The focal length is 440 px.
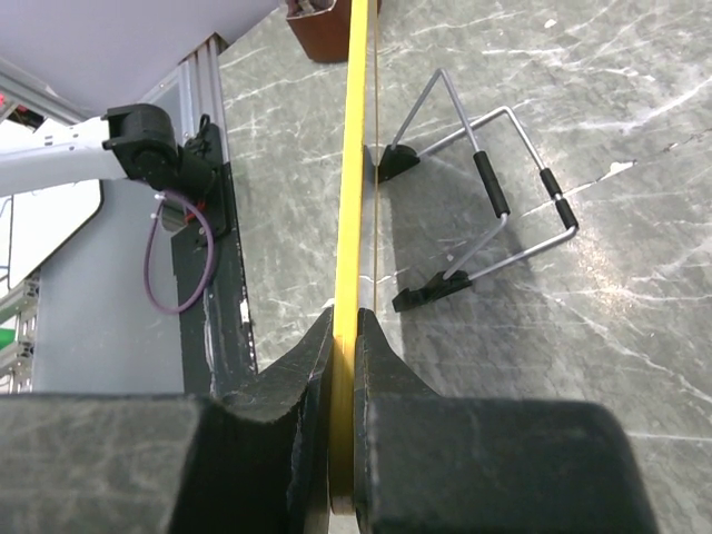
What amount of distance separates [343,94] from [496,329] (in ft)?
1.17

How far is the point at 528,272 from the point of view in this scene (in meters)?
0.38

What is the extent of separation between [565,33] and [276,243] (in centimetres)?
38.6

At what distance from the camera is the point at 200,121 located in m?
0.66

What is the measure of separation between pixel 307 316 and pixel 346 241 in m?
0.37

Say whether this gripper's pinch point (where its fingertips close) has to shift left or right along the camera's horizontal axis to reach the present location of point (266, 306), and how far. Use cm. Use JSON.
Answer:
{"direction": "left", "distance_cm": 11.3}

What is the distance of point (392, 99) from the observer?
1.684 ft

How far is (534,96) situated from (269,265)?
0.35 meters

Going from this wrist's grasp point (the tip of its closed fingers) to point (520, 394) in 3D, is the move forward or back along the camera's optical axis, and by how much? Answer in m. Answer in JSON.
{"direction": "forward", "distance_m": 0.210}

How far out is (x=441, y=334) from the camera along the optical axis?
407 mm

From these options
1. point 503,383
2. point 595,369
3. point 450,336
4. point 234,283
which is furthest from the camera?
point 234,283

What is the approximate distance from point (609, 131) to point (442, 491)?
1.402ft

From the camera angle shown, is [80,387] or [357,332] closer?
[357,332]

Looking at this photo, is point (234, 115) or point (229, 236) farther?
point (234, 115)

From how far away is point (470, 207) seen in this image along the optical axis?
427 mm

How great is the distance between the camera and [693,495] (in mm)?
288

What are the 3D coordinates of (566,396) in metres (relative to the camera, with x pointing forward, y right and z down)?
(0.341, 0.159, 0.104)

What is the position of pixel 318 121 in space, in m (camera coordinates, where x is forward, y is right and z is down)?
(0.565, -0.060, -0.185)

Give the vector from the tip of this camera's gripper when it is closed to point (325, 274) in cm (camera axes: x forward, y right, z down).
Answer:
(34.4, -3.9, -0.8)

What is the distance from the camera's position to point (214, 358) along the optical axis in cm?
54.0

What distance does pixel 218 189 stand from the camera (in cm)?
61.8

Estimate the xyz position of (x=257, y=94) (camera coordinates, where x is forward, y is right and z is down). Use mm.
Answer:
(649, -160, -255)

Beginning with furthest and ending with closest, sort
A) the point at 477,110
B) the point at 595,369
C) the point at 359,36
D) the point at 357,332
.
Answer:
the point at 477,110, the point at 595,369, the point at 359,36, the point at 357,332

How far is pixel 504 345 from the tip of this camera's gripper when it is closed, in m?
0.26

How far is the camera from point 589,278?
35.6 cm

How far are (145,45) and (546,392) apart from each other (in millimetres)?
812
